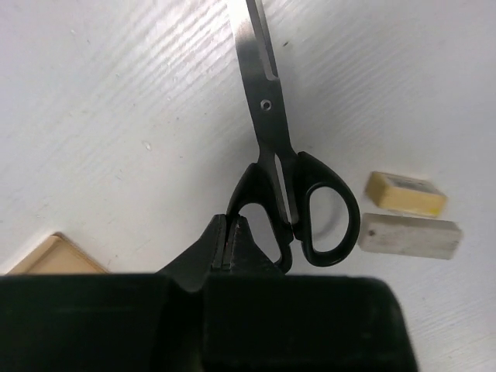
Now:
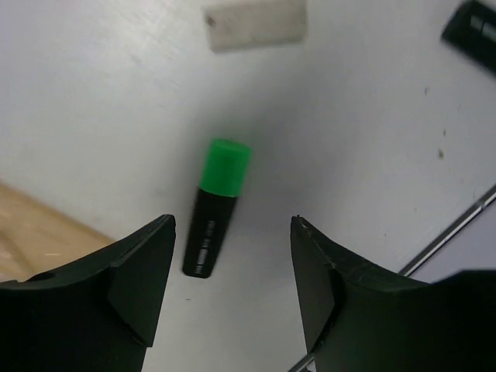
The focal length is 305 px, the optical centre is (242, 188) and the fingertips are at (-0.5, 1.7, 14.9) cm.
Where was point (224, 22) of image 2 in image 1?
[383, 236]
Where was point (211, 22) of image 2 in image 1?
[372, 234]
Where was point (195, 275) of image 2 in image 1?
out of view
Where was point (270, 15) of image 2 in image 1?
[426, 240]
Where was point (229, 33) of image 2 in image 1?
[384, 245]
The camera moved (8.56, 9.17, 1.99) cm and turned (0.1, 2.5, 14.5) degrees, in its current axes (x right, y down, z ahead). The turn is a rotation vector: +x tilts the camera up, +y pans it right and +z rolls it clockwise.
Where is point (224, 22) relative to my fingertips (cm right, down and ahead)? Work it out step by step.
Match in image 1: (383, 236)
Lens distortion: small
Corrected for the turn = (383, 236) rotated by (-0.1, -2.5, -14.5) degrees = (375, 201)
Shift in y = 201 - 22 = 179 px
Pixels from centre = 201 - 188 = 13 px
Depth = (focal length * move down - pixels from centre * move ahead) / shift = (305 * 9.17 - 13 * 1.99) / 179 = (2796.85 - 25.87) / 179 = 2770.98 / 179 = 15.5 cm
Right of the camera = (x - centre x) * depth / focal length = (224 - 242) * 15.5 / 305 = -0.9 cm
Down from the camera = (y - centre y) * depth / focal length = (22 - 188) * 15.5 / 305 = -8.4 cm
From the fingertips = (right, down, depth) - fingertips = (-0.9, -8.4, 15.5) - (-0.5, 1.7, 14.9) = (-0.4, -10.1, 0.6) cm
Between the fingers? no
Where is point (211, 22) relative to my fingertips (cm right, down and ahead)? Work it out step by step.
Match in image 1: (372, 234)
Lens distortion: small
Corrected for the turn = (372, 234) rotated by (-0.1, -2.5, -14.5) degrees = (364, 202)
Shift in y = 202 - 22 = 180 px
Pixels from centre = 202 - 188 = 14 px
Depth = (focal length * move down - pixels from centre * move ahead) / shift = (305 * 9.17 - 14 * 1.99) / 180 = (2796.85 - 27.86) / 180 = 2768.99 / 180 = 15.4 cm
Right of the camera = (x - centre x) * depth / focal length = (211 - 242) * 15.4 / 305 = -1.6 cm
Down from the camera = (y - centre y) * depth / focal length = (22 - 188) * 15.4 / 305 = -8.4 cm
From the fingertips = (right, down, depth) - fingertips = (-1.6, -8.4, 15.4) - (-0.5, 1.7, 14.9) = (-1.1, -10.1, 0.5) cm
Between the fingers? no
